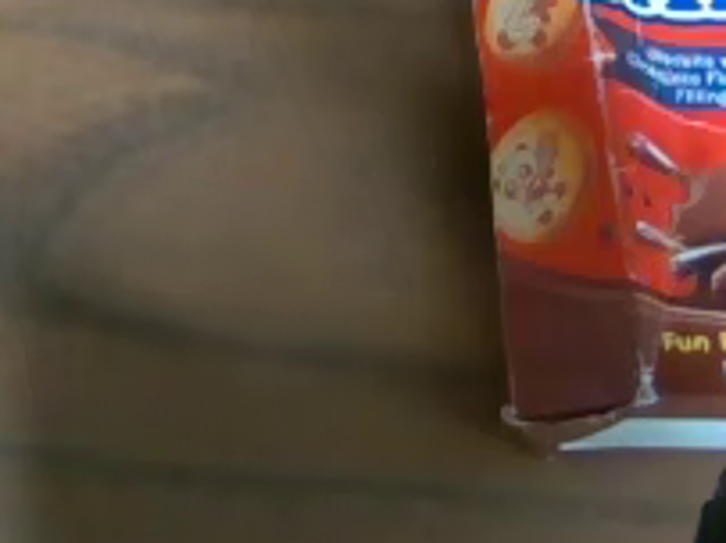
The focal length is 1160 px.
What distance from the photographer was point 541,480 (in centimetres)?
21.5

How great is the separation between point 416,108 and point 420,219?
0.073ft

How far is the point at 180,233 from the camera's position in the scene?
8.32 inches

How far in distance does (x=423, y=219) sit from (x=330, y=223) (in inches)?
0.69

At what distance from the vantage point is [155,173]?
0.699 feet

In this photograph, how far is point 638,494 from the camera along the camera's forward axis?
8.58 inches

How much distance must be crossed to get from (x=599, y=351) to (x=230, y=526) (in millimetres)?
67

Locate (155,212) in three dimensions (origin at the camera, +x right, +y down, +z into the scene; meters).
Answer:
(-0.038, -0.011, 0.211)

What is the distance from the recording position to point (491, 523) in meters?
0.21

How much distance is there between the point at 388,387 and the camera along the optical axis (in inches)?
8.37

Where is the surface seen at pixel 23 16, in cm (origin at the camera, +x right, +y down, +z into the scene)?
(-6.6, -4.9, 21.5)

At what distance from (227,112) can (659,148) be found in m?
0.08

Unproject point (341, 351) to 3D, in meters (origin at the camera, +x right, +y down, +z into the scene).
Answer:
(-0.005, 0.014, 0.213)

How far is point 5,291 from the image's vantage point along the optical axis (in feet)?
0.66

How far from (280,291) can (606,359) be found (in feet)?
0.19

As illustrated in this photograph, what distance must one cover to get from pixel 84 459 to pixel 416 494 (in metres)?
0.06

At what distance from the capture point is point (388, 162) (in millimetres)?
224

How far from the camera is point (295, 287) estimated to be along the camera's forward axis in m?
0.21
